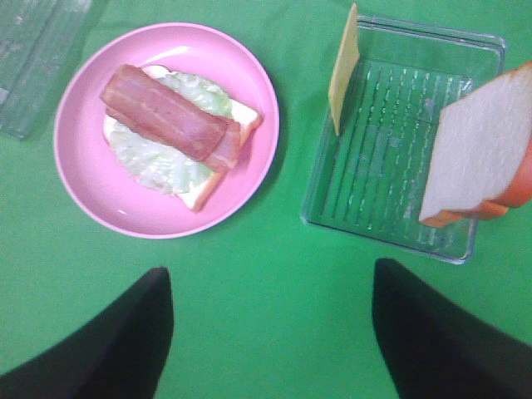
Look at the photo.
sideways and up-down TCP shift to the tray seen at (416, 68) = right: 15.3 cm, up: 3.2 cm
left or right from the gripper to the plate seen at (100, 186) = left
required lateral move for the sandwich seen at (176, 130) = left
